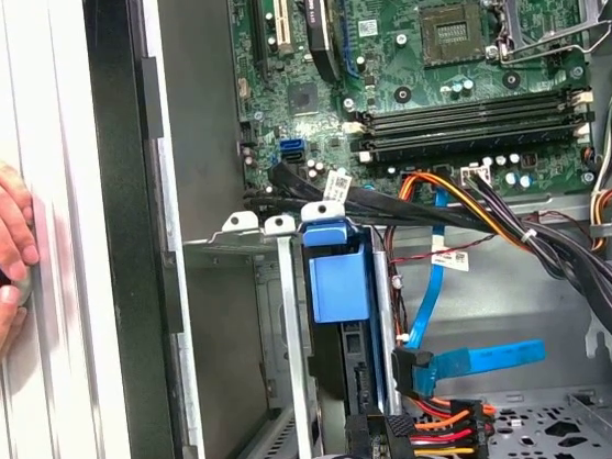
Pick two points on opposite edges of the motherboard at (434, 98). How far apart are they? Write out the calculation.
Actual size ≈ 24.0 cm
Opposite edges: (238, 98), (591, 98)
Size in pixels = 591 - 238 = 353 px
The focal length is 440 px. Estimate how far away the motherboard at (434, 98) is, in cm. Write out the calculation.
Depth = focal length * actual size / size in pixels = 440 * 24.0 / 353 = 29.9 cm
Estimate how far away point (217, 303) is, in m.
0.252
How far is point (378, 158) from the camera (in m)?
0.296
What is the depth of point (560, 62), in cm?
29.1
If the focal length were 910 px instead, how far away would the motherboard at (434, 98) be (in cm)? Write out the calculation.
Depth = focal length * actual size / size in pixels = 910 * 24.0 / 353 = 61.9 cm
